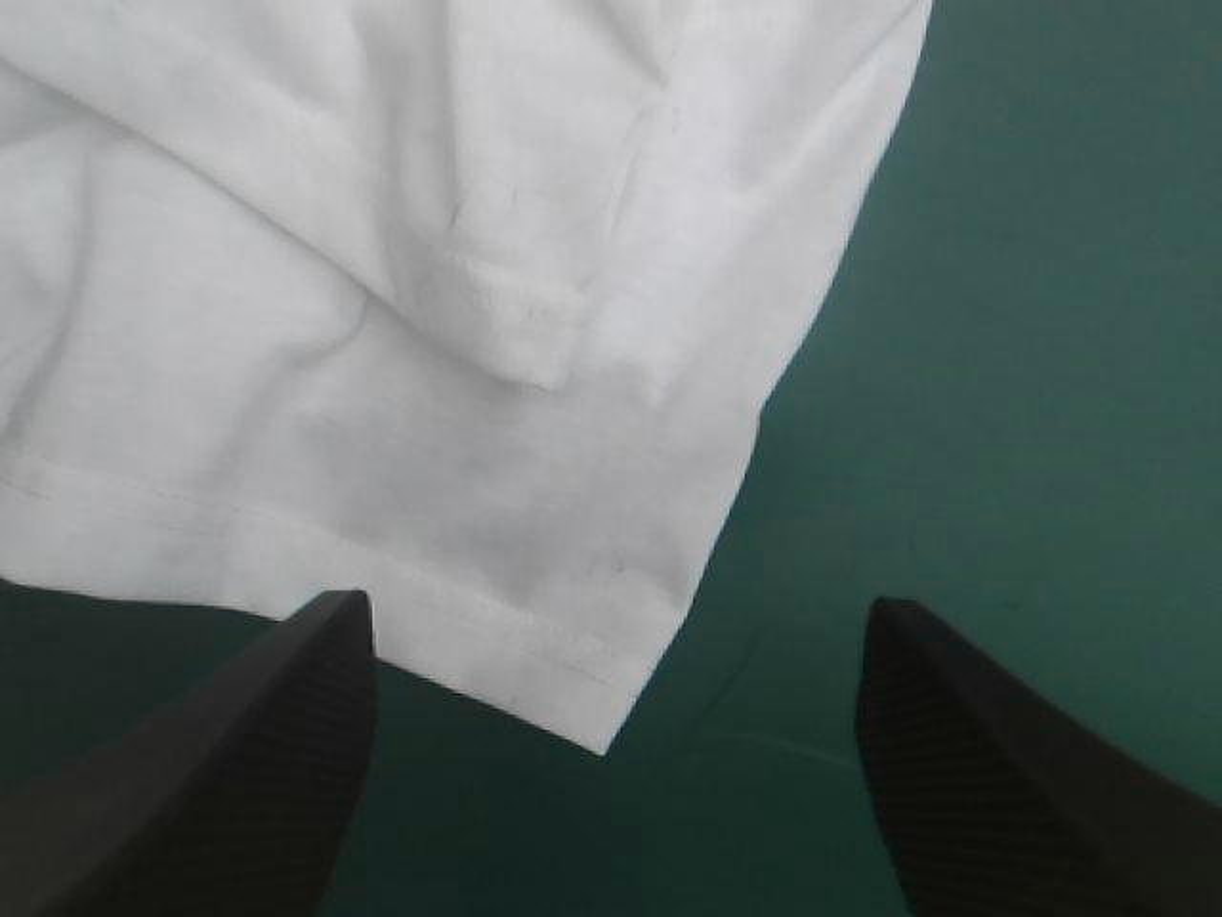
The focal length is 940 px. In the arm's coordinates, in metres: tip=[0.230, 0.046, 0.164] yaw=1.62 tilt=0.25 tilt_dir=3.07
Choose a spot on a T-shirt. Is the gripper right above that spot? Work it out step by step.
T-shirt: at (409, 300)
Where the gripper would land: (603, 519)
Offset right in the picture ~ -0.040 m
Offset up in the picture ~ 0.045 m
Picture right, in the arm's axes = (cos(yaw), sin(yaw)) = (cos(1.62), sin(1.62)) = (-0.049, 0.999)
Picture up, in the arm's axes = (-sin(yaw), cos(yaw)) = (-0.999, -0.049)
Move = offset right * picture right + offset up * picture up = -0.040 * (-0.049, 0.999) + 0.045 * (-0.999, -0.049) = (-0.043, -0.042) m
New position = tip + move = (0.230, 0.046) + (-0.043, -0.042) = (0.187, 0.004) m
Distance to move = sqrt((-0.043)**2 + (-0.042)**2) = 0.060 m
Lined up (within 0.02 m)? 0.060 >= 0.02, so no
